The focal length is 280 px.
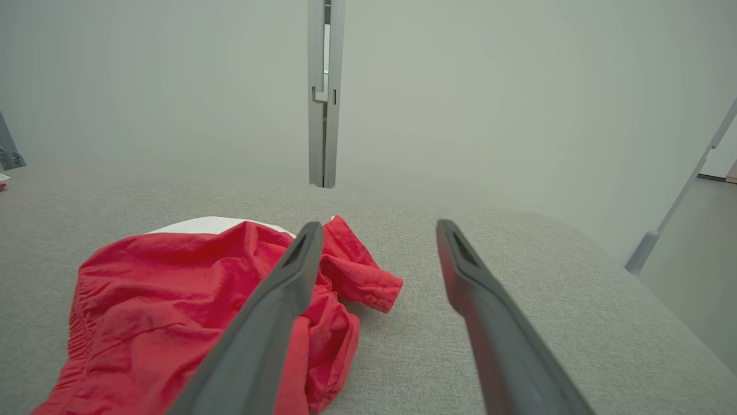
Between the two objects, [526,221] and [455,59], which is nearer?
[526,221]

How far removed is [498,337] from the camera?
0.064 m

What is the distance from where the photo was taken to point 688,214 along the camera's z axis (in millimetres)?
738

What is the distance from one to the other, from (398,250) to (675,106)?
31.64 inches

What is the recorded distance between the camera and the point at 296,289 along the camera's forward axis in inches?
3.30

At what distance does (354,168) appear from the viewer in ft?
2.587

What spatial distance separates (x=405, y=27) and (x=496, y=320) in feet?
2.322

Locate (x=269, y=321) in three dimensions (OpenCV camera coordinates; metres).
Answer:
(-0.024, 0.028, 0.069)

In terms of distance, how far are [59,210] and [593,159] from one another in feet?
3.447

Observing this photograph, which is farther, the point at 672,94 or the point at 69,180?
the point at 672,94

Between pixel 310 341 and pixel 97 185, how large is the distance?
0.464m

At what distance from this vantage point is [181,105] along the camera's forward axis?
0.742 meters

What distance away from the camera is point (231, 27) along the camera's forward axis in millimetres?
650

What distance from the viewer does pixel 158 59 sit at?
693 mm

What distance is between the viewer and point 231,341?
0.062m

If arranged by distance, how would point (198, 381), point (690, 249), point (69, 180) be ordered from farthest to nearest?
1. point (690, 249)
2. point (69, 180)
3. point (198, 381)

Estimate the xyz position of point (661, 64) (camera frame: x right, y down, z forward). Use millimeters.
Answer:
(657, -324, 609)

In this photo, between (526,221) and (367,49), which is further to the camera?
(367,49)

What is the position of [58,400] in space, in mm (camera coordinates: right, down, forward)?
(-197, 121, 166)

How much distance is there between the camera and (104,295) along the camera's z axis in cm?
20.3

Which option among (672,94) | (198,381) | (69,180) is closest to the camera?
(198,381)

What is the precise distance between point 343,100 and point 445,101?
0.251 metres

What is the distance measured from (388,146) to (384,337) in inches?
22.77
